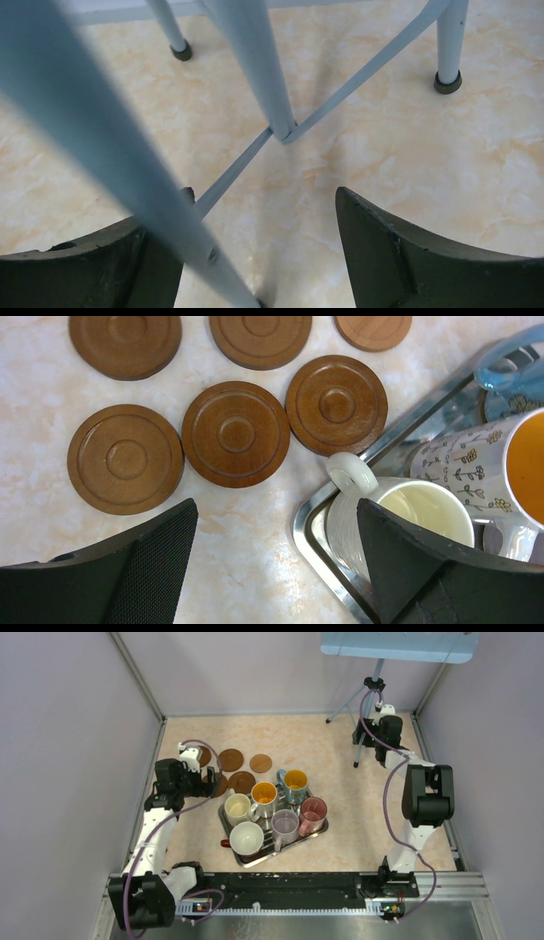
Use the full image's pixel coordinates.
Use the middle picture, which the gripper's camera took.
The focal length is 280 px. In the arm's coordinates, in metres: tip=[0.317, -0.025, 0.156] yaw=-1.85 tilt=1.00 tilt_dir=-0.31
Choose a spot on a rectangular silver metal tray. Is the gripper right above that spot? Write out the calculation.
Rectangular silver metal tray: pixel (301, 524)
Spot straight below the gripper: (269, 506)
Gap right in the picture ≈ 0.032 m
Gap up in the picture ≈ -0.018 m
Picture right, in the arm's axes = (cos(yaw), sin(yaw)) = (cos(-1.85), sin(-1.85)) = (-0.276, -0.961)
Picture up, in the arm's axes = (-sin(yaw), cos(yaw)) = (0.961, -0.276)
Move = gap right · picture right + gap up · picture up = 0.032 · (-0.276, -0.961) + (-0.018) · (0.961, -0.276) = (-0.026, -0.026) m
Target = tip + move = (0.317, -0.025) + (-0.026, -0.026) = (0.291, -0.051) m
Distance to move = √((-0.026)² + (-0.026)²) = 0.037 m
Lined up (within 0.02 m)? 0.037 ≥ 0.02, so no
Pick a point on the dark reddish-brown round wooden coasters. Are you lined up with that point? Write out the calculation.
Dark reddish-brown round wooden coasters: pixel (235, 433)
Spot straight below the gripper: (269, 506)
Gap right in the picture ≈ -0.036 m
Gap up in the picture ≈ 0.073 m
Picture right, in the arm's axes = (cos(yaw), sin(yaw)) = (cos(-1.85), sin(-1.85)) = (-0.276, -0.961)
Picture up, in the arm's axes = (-sin(yaw), cos(yaw)) = (0.961, -0.276)
Move = gap right · picture right + gap up · picture up = -0.036 · (-0.276, -0.961) + 0.073 · (0.961, -0.276) = (0.080, 0.014) m
Target = tip + move = (0.317, -0.025) + (0.080, 0.014) = (0.397, -0.011) m
Distance to move = √(0.080² + 0.014²) = 0.081 m
Lined up (within 0.02 m)? 0.081 ≥ 0.02, so no
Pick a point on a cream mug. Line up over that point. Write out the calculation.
Cream mug: pixel (423, 505)
Spot straight below the gripper: (269, 506)
Gap right in the picture ≈ 0.134 m
Gap up in the picture ≈ 0.001 m
Picture right, in the arm's axes = (cos(yaw), sin(yaw)) = (cos(-1.85), sin(-1.85)) = (-0.276, -0.961)
Picture up, in the arm's axes = (-sin(yaw), cos(yaw)) = (0.961, -0.276)
Move = gap right · picture right + gap up · picture up = 0.134 · (-0.276, -0.961) + 0.001 · (0.961, -0.276) = (-0.036, -0.129) m
Target = tip + move = (0.317, -0.025) + (-0.036, -0.129) = (0.281, -0.154) m
Distance to move = √((-0.036)² + (-0.129)²) = 0.134 m
Lined up to begin with (within 0.02 m)? 0.134 ≥ 0.02, so no
